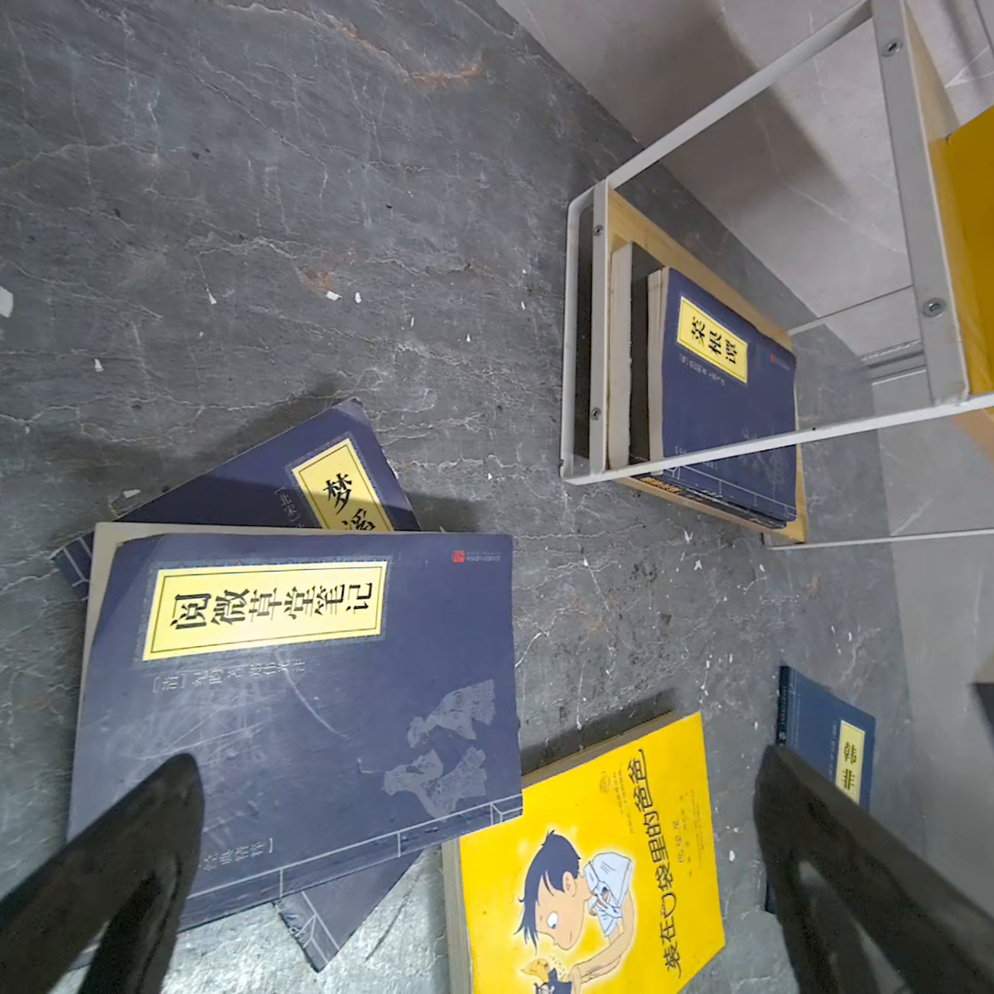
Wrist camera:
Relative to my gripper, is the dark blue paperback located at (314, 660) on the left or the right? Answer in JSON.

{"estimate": "left"}

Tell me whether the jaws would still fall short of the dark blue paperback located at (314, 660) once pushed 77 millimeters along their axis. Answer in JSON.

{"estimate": true}

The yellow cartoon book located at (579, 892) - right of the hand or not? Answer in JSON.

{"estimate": true}

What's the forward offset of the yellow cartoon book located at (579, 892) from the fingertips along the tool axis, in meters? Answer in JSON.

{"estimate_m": 0.109}

